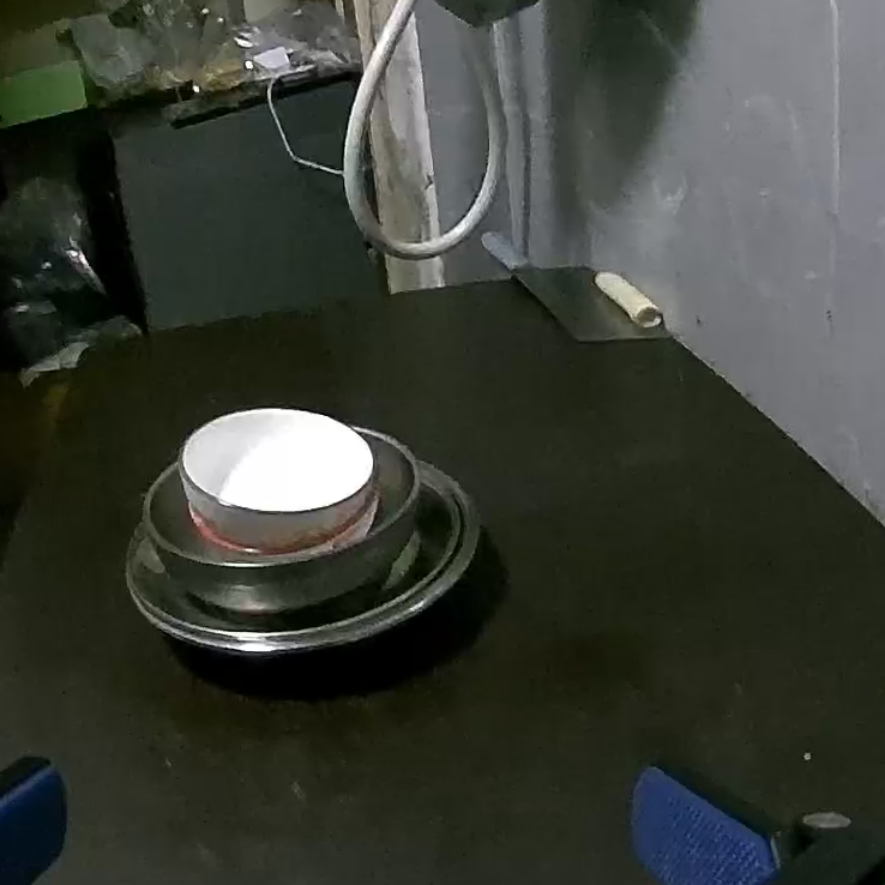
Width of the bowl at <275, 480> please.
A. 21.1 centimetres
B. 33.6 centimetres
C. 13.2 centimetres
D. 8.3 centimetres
D
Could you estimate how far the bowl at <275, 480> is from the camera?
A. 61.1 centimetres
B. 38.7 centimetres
B
